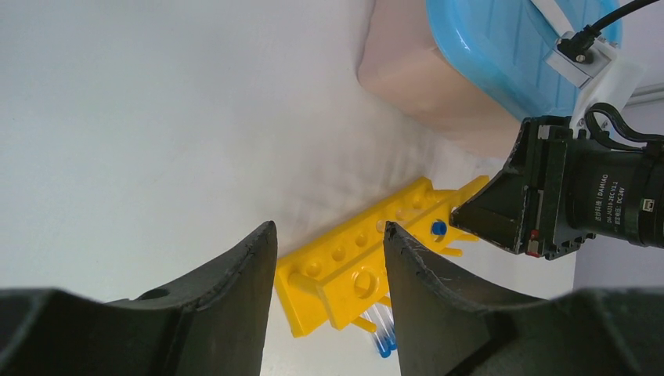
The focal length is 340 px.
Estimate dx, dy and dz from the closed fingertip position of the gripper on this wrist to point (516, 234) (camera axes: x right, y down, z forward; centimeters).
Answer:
(13.5, 1.5, 9.5)

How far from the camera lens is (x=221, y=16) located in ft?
0.96

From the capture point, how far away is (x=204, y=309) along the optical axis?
0.06m

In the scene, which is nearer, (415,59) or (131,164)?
(131,164)

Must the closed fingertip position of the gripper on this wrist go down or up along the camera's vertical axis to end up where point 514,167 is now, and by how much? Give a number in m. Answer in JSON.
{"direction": "up", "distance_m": 0.034}

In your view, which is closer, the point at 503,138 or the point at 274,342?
the point at 274,342

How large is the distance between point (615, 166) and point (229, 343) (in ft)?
0.78

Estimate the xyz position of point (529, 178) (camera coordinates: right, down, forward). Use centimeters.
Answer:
(13.7, -0.7, 23.3)

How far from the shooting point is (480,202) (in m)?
0.28

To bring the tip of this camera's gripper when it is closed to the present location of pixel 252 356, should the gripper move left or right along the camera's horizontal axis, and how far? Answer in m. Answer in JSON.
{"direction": "left", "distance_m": 0.023}

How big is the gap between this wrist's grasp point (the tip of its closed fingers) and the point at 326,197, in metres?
0.20

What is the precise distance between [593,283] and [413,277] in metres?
0.83

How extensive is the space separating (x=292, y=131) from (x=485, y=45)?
18.0 centimetres

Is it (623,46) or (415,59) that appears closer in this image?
(415,59)

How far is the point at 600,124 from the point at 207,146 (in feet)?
0.97

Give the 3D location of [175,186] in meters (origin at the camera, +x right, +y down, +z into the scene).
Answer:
(-0.127, -0.002, 0.267)

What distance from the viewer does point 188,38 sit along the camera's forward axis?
0.904ft

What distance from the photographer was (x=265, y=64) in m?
0.31

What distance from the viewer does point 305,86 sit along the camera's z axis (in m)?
0.34

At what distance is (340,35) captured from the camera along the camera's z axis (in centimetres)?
36.5

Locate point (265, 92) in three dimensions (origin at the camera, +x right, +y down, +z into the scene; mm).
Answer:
(-63, -91, 314)

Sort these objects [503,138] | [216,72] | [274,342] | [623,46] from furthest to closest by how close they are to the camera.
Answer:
1. [623,46]
2. [503,138]
3. [274,342]
4. [216,72]

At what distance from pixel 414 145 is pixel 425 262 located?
34.7 centimetres

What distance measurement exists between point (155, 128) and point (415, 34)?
0.749 feet

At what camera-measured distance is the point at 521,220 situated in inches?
9.49

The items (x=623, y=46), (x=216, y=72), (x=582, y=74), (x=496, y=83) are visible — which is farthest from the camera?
(x=623, y=46)

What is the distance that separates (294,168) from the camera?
32.8cm
